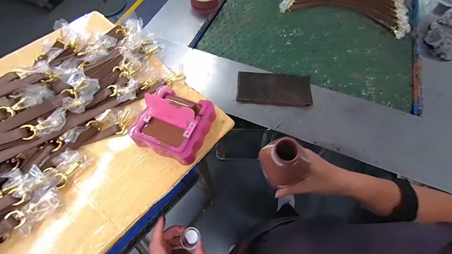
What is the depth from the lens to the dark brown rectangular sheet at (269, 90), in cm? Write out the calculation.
Edge pixels: (237, 86), (310, 91)
True span parallel to the image plane ≈ 24.0 cm
Span in the image = sqrt((310 - 237)^2 + (91 - 86)^2) = 73 px
Focal length ≈ 190 px
Depth = focal length * true span / span in the image = 190 * 24.0 / 73 = 62.5 cm
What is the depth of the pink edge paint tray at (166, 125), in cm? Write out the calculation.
Edge pixels: (144, 95), (211, 124)
True span parallel to the image plane ≈ 11.7 cm
Span in the image = sqrt((211 - 144)^2 + (124 - 95)^2) = 73 px
Depth = focal length * true span / span in the image = 190 * 11.7 / 73 = 30.5 cm
